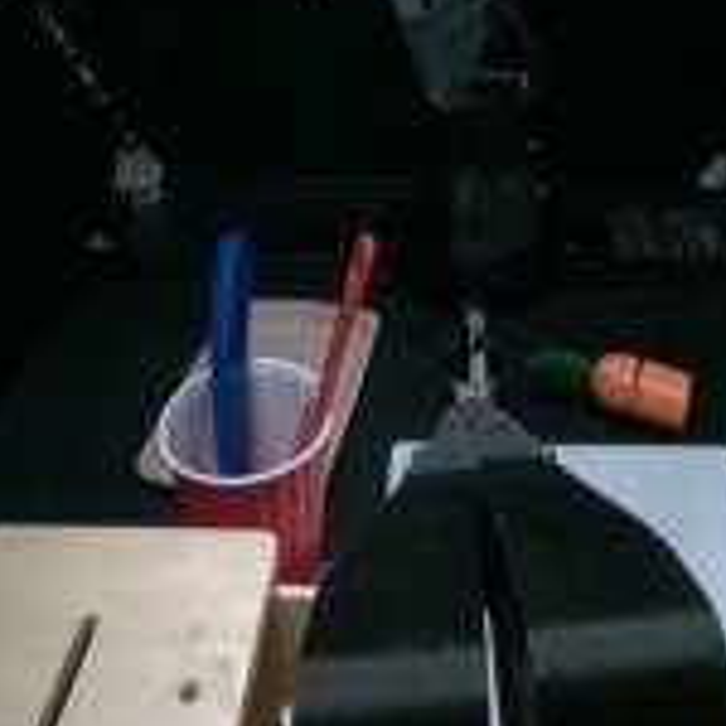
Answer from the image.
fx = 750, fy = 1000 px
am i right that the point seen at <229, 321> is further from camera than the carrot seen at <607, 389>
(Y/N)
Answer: N
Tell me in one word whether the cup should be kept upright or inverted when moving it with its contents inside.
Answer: Upright
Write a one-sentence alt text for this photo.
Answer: A dark gripper reaches over a black surface holding a cup of long-handled items, a toy carrot and several flat boards.
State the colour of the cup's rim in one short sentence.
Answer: The cup's rim is white.
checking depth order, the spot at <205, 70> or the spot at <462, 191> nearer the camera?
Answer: the spot at <462, 191>
